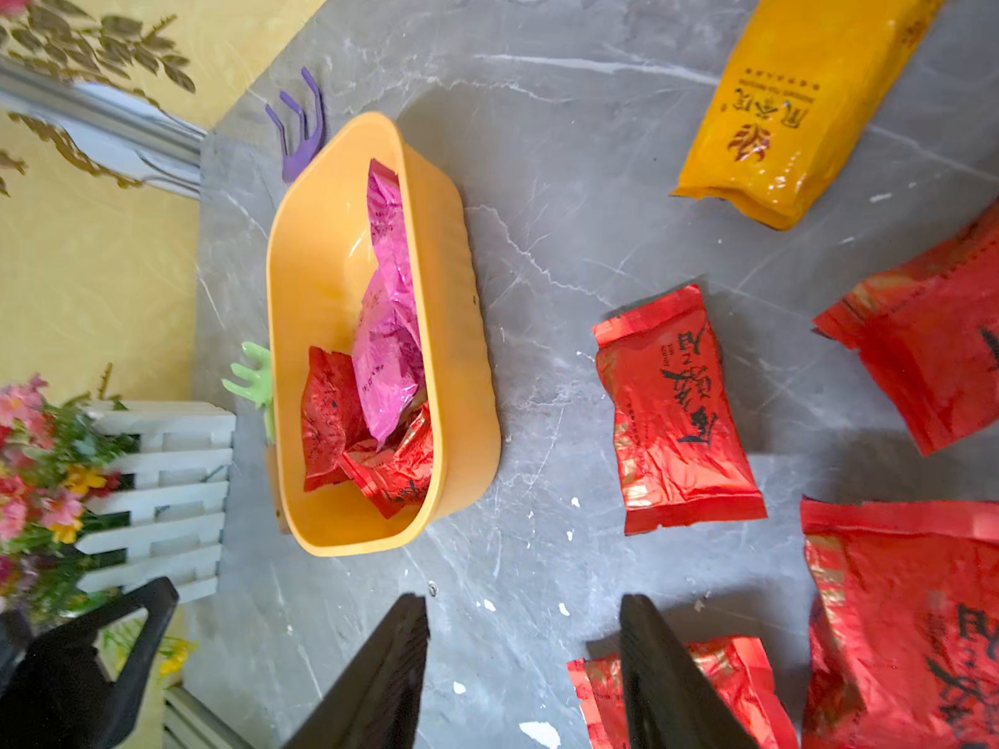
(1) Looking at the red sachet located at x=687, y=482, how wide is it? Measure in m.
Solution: 0.046
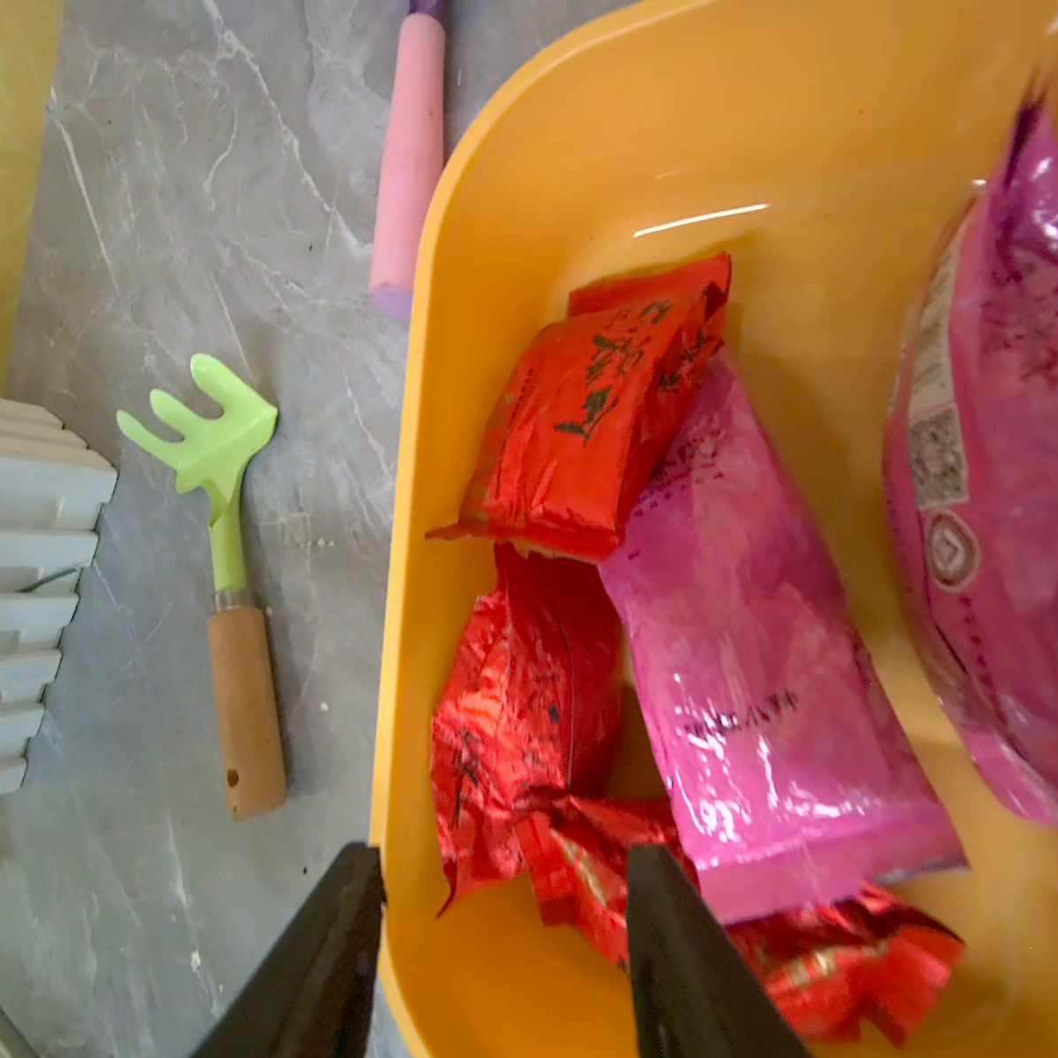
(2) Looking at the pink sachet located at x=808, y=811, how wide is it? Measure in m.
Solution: 0.050
